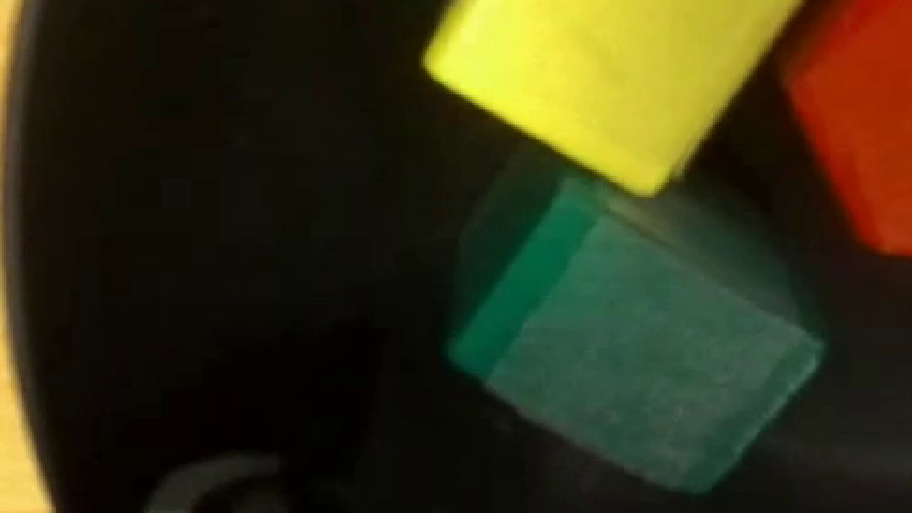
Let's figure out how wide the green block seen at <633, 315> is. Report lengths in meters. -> 0.041 m
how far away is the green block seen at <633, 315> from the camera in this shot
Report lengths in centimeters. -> 14.3 cm
